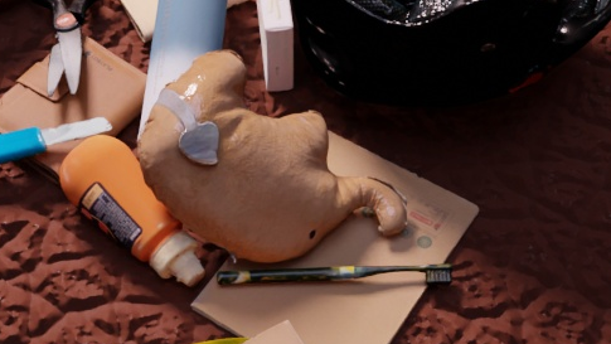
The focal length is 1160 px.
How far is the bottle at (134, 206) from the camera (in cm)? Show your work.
Endpoints: (73, 148), (201, 278)
True span ≈ 14.9 cm
Apparent span = √((201 - 73)² + (278 - 148)²) = 182 px
Depth = focal length × true span / apparent span = 1160 × 14.9 / 182 = 95.0 cm
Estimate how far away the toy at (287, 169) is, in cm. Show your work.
Endpoints: (204, 54), (387, 237)
True span ≈ 20.6 cm
Apparent span = √((387 - 204)² + (237 - 54)²) = 259 px
Depth = focal length × true span / apparent span = 1160 × 20.6 / 259 = 92.3 cm
